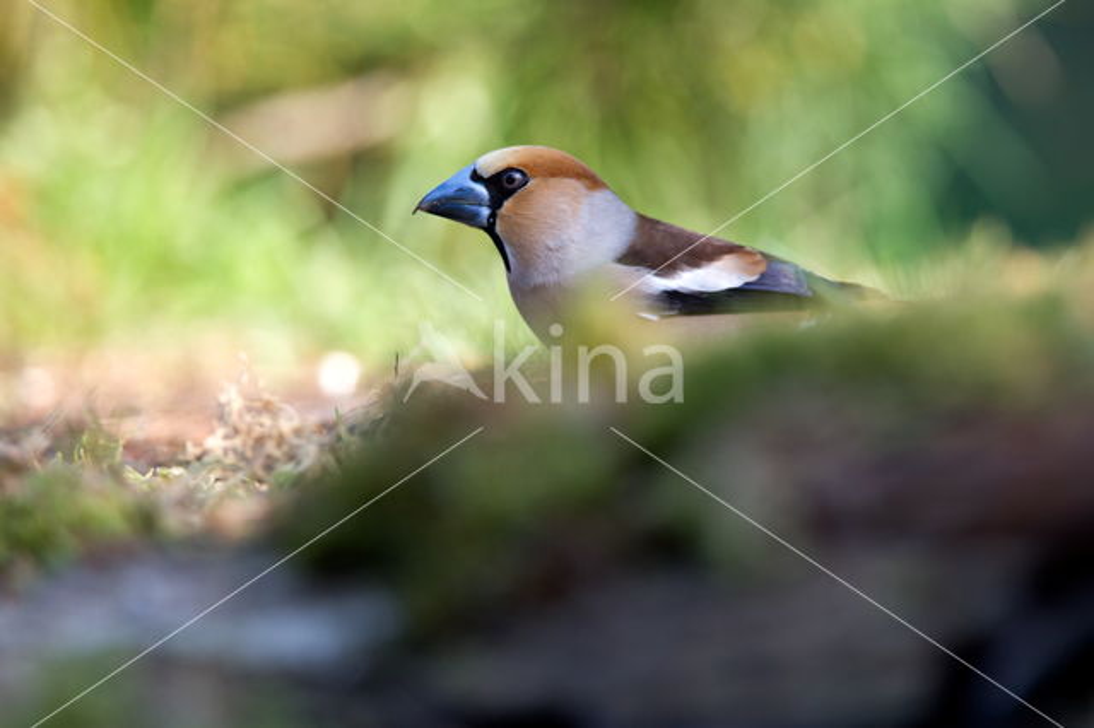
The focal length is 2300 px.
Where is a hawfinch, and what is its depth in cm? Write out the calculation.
Position in the image: (609, 246)
Opposite edges: (431, 192), (862, 294)
Span in the image = √((862 − 431)² + (294 − 192)²) = 443 px
Physical span ≈ 14.8 cm
Depth = focal length × physical span ÷ span in the image = 2300 × 14.8 ÷ 443 = 76.8 cm
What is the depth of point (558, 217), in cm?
78.7
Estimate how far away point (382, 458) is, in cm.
55.4
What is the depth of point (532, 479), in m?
0.516
